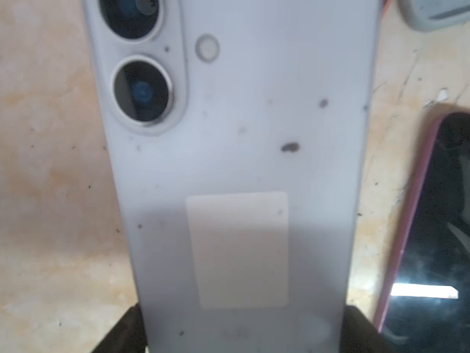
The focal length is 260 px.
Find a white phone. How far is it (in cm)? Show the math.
Location: (236, 148)
Opposite edges: (114, 178), (361, 178)
Size in the image = 361 - 114 = 247 px
Real size ≈ 6.9 cm
Distance = focal length * real size / size in the image = 260 * 6.9 / 247 = 7.3 cm
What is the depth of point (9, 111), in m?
0.170
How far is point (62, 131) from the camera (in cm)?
16.7
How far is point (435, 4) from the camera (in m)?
0.146
